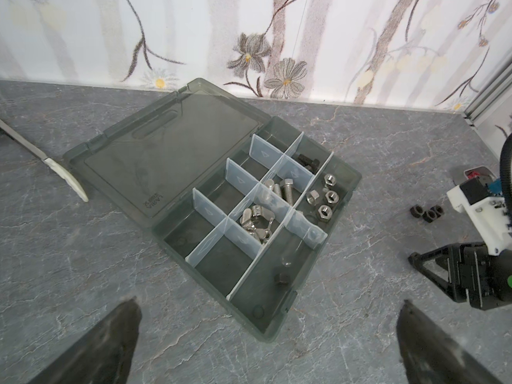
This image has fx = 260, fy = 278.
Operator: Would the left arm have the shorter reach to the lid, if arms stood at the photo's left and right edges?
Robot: yes
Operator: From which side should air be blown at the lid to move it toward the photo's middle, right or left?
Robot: left
